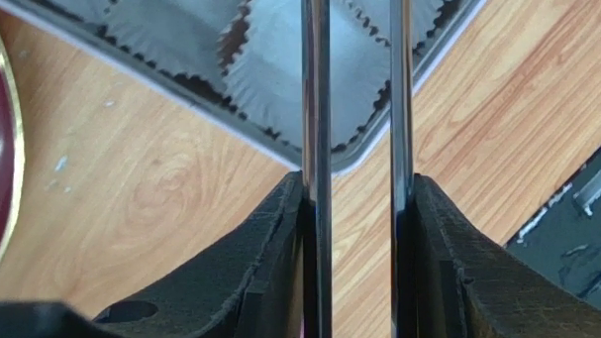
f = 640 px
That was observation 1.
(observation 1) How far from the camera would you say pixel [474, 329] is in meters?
It's 0.070 meters away.
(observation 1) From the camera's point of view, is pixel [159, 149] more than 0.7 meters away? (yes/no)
no
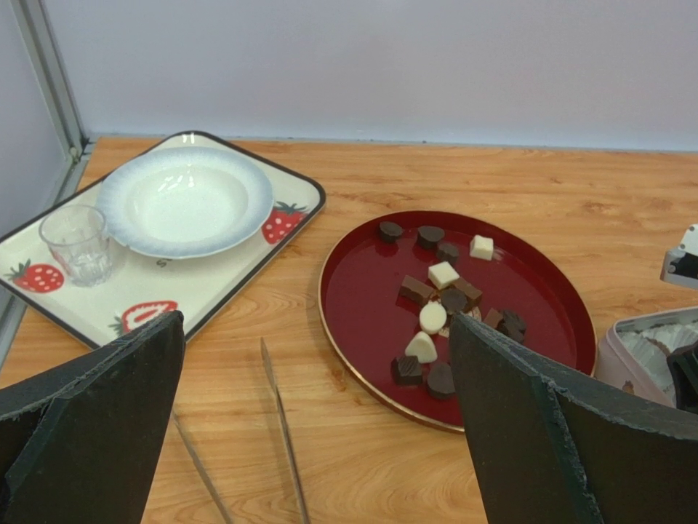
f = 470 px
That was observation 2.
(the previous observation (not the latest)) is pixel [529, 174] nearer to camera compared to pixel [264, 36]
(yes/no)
no
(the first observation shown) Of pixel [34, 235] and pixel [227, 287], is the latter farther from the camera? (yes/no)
no
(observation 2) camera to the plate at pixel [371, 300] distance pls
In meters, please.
Its depth is about 0.540 meters.
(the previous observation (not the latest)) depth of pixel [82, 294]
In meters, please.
Pixel [82, 294] sits about 0.344 meters away.
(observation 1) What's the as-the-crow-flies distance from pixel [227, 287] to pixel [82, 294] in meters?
That's roughly 0.282 meters.
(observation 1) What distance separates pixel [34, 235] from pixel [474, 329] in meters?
Looks like 0.295 meters.
